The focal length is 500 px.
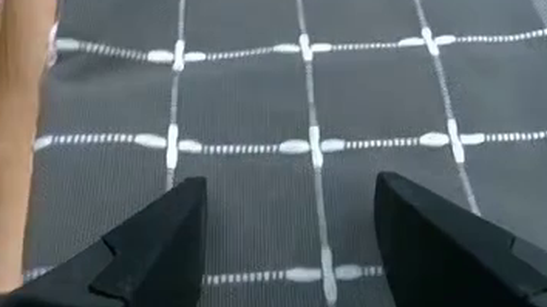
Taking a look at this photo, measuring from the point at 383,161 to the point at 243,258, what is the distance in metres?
0.04

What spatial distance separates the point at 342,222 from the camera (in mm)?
114

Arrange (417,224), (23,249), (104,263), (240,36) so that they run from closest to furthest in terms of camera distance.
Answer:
(104,263) → (417,224) → (23,249) → (240,36)

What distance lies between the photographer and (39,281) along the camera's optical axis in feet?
0.20

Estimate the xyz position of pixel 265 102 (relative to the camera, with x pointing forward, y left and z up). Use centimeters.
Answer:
(12.6, 0.2, 1.3)

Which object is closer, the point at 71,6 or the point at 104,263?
the point at 104,263

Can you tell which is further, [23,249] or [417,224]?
[23,249]

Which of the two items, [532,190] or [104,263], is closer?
[104,263]

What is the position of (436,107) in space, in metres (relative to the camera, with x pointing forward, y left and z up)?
(0.128, -0.041, 0.012)

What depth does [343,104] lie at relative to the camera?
0.418 ft

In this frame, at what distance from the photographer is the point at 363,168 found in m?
0.12

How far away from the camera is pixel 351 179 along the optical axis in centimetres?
11.9

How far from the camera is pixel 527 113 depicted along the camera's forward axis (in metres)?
0.13

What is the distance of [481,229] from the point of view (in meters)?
0.08

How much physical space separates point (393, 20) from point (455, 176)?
48 millimetres

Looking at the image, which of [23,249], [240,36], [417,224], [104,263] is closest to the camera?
[104,263]

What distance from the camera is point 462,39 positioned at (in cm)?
13.8

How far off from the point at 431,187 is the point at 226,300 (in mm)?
54

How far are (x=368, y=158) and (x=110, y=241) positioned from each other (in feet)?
0.23

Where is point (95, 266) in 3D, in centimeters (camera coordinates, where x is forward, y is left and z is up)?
(6.5, 2.3, -1.5)

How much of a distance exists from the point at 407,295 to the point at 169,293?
0.144 feet

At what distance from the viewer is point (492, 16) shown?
142 millimetres
